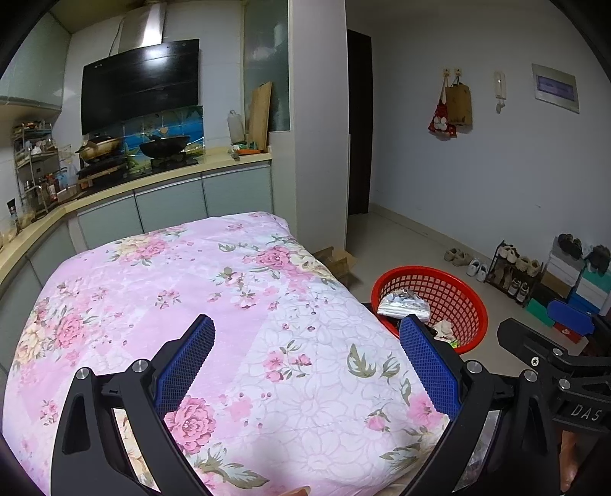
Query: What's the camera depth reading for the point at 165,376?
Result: Approximately 6.3 centimetres.
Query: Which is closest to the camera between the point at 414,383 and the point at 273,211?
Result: The point at 414,383.
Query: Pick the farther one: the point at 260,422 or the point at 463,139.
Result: The point at 463,139.
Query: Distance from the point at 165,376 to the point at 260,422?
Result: Approximately 15.5 centimetres.
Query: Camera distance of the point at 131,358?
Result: Approximately 21.5 centimetres.
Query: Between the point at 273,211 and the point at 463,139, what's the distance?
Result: Approximately 158.1 centimetres.
